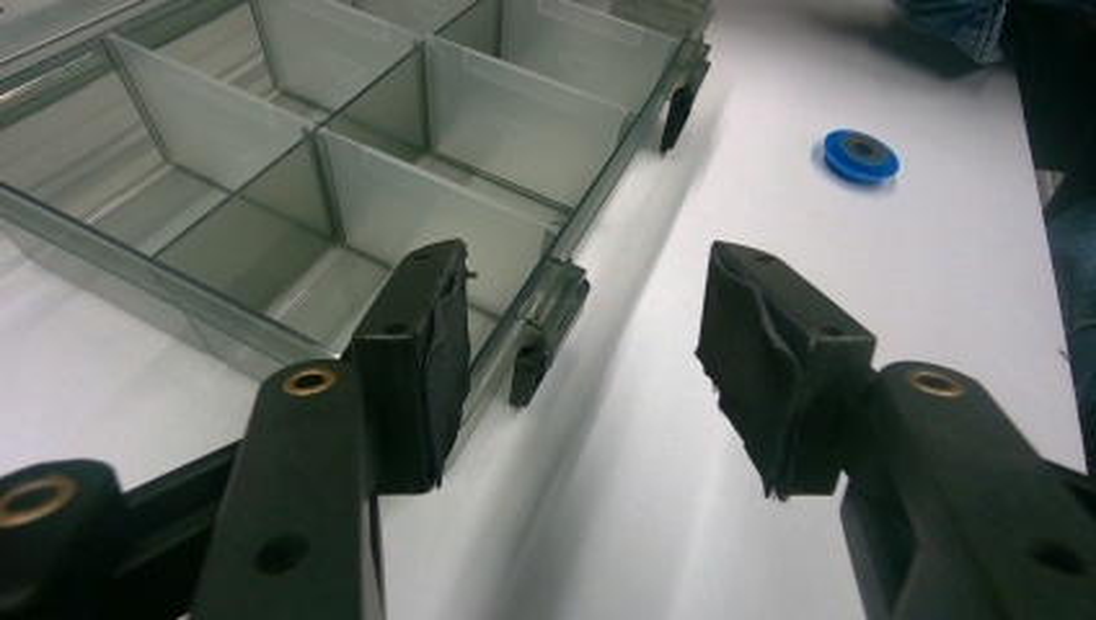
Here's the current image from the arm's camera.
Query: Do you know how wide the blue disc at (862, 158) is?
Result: 1.1 inches
